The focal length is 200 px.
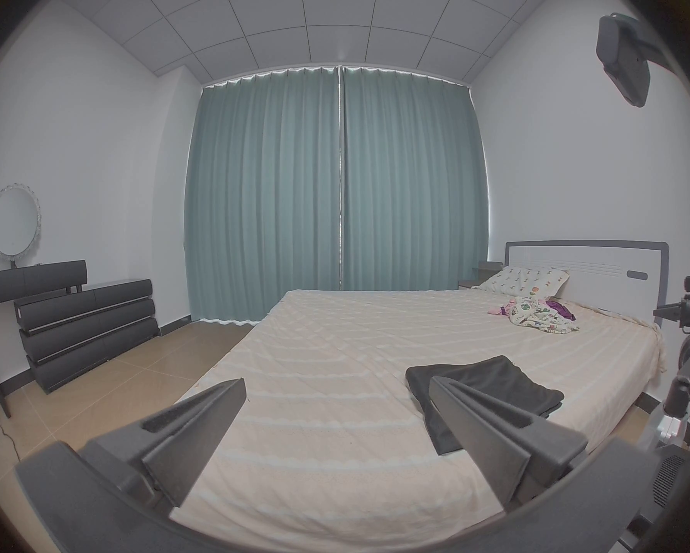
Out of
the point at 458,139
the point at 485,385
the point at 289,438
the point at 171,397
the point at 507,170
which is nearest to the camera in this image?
the point at 289,438

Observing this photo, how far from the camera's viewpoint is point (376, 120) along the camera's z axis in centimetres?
177.1

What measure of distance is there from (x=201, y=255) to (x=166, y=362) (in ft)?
3.884

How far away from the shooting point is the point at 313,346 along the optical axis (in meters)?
0.575

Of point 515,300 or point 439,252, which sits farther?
point 439,252

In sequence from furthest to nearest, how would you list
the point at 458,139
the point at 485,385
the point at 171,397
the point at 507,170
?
1. the point at 458,139
2. the point at 507,170
3. the point at 171,397
4. the point at 485,385

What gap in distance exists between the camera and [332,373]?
441mm

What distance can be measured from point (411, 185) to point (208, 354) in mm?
2329

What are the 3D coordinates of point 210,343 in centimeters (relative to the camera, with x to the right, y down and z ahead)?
(-112.6, 55.9, 142.0)

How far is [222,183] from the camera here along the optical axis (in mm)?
1747

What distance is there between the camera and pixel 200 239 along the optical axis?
179.5 cm

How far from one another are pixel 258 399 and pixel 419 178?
2.168 m

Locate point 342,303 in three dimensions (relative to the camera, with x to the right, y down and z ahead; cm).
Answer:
(-1.6, 15.7, 115.7)

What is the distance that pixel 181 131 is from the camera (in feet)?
4.823

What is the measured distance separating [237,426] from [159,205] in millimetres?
2153

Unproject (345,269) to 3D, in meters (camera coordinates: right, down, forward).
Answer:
(0.002, -0.070, 1.918)

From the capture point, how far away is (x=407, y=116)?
1.775 metres

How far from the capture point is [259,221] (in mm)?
1825

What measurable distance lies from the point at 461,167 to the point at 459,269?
3.655 ft

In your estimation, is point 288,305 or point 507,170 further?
point 507,170

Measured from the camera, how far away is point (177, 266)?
1.659 meters

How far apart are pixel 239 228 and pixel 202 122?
4.680ft

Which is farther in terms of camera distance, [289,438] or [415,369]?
[415,369]
